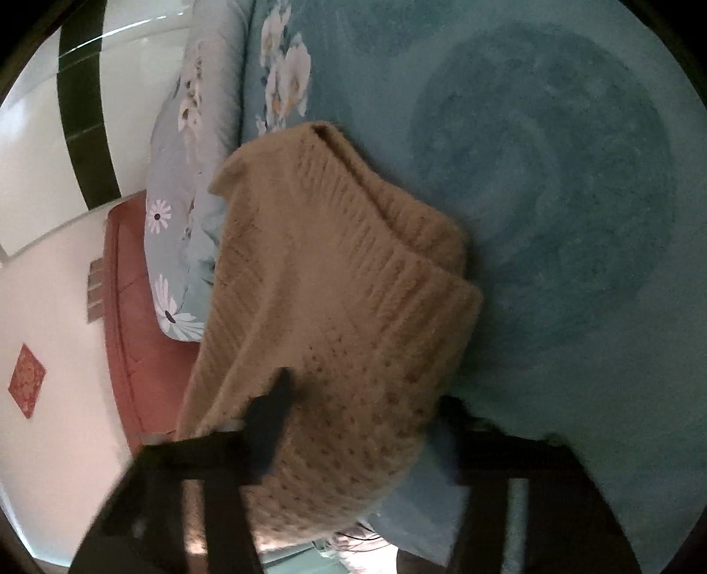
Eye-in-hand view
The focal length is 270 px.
### Which one is less deep in the scene, point (200,262) or point (337,392)?
(A) point (200,262) (B) point (337,392)
B

### How far do you reckon point (352,179) is from point (337,392)?
(A) 3.8 cm (B) 6.0 cm (C) 9.4 cm (D) 14.9 cm
C

### If you stretched a string from point (430,137) straight to point (486,375), how long would it be?
(A) 26.7 cm (B) 16.3 cm (C) 9.9 cm
C

### does point (351,227) sit further than 8 cm away from the lens
(A) No (B) Yes
B

